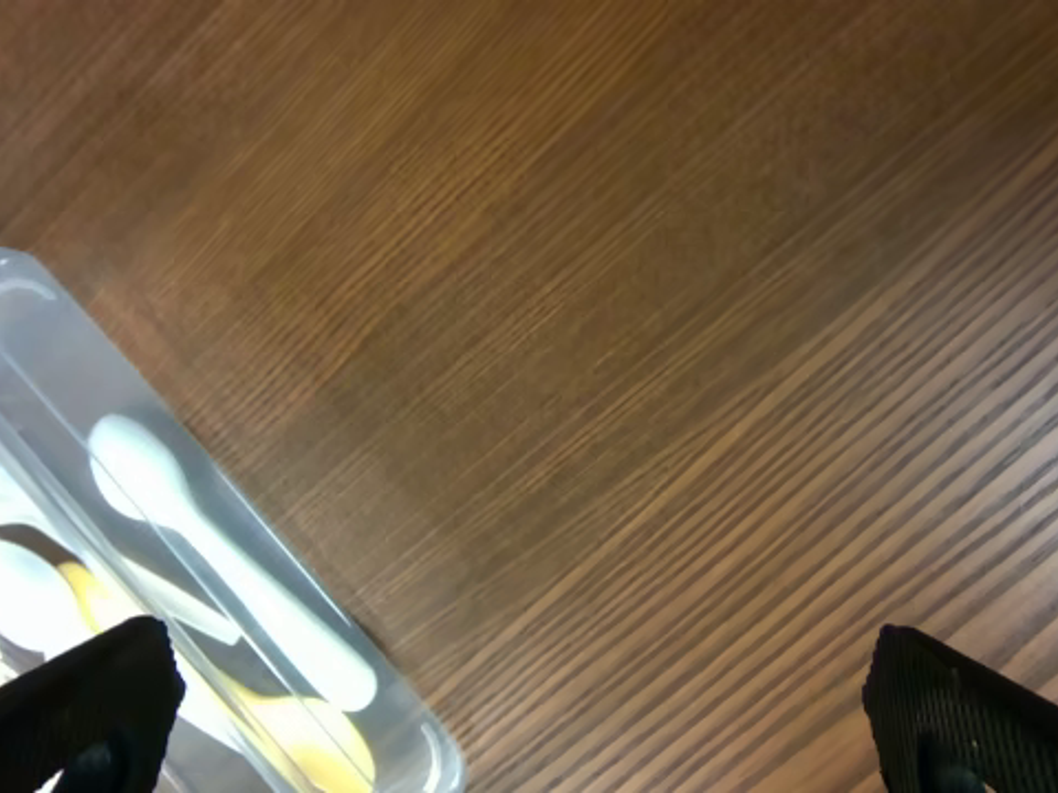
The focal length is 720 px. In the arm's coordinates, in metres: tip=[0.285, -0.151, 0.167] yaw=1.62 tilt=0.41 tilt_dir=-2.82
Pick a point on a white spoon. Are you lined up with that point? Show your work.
White spoon: at (137, 472)
Where the gripper would land: (576, 472)
Error right in the image ≈ -0.173 m
Error up in the image ≈ -0.003 m
Image right, in the arm's axes = (cos(yaw), sin(yaw)) = (cos(1.62), sin(1.62)) = (-0.049, 0.999)
Image up, in the arm's axes = (-sin(yaw), cos(yaw)) = (-0.999, -0.049)
Move = error right × image right + error up × image up = -0.173 × (-0.049, 0.999) + (-0.003) × (-0.999, -0.049) = (0.011, -0.173) m
New position = tip + move = (0.285, -0.151) + (0.011, -0.173) = (0.296, -0.324) m
Length of the move = √(0.011² + (-0.173)²) = 0.173 m
Lined up (within 0.02 m)? 0.173 ≥ 0.02, so no
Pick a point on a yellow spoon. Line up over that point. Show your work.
Yellow spoon: at (314, 734)
Where the gripper would land: (576, 472)
Error right in the image ≈ -0.099 m
Error up in the image ≈ -0.103 m
Image right, in the arm's axes = (cos(yaw), sin(yaw)) = (cos(1.62), sin(1.62)) = (-0.049, 0.999)
Image up, in the arm's axes = (-sin(yaw), cos(yaw)) = (-0.999, -0.049)
Move = error right × image right + error up × image up = -0.099 × (-0.049, 0.999) + (-0.103) × (-0.999, -0.049) = (0.108, -0.094) m
New position = tip + move = (0.285, -0.151) + (0.108, -0.094) = (0.393, -0.245) m
Length of the move = √(0.108² + (-0.094)²) = 0.143 m
Lined up before the move (within 0.02 m)? 0.143 ≥ 0.02, so no
